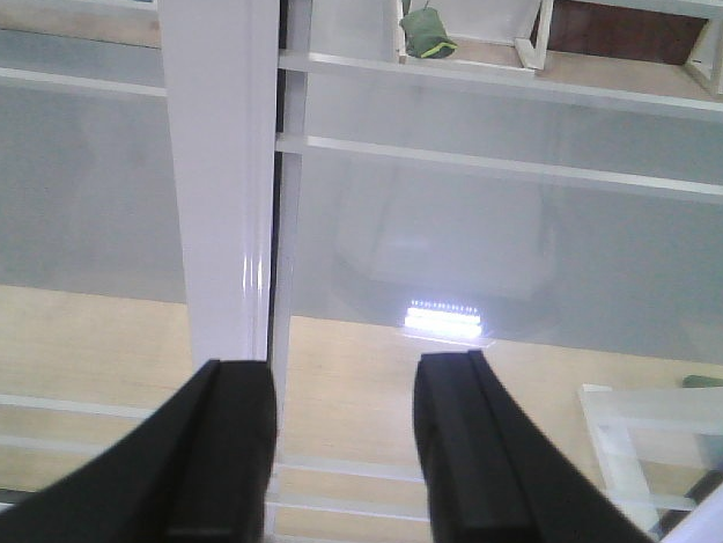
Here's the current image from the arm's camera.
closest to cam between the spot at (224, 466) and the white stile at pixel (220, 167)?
The spot at (224, 466).

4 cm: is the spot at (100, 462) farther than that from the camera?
Yes.

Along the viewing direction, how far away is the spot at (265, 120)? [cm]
41.0 cm.

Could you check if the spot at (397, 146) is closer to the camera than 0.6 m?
Yes.

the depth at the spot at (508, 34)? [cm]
37.9 cm.

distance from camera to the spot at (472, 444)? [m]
0.087 m.

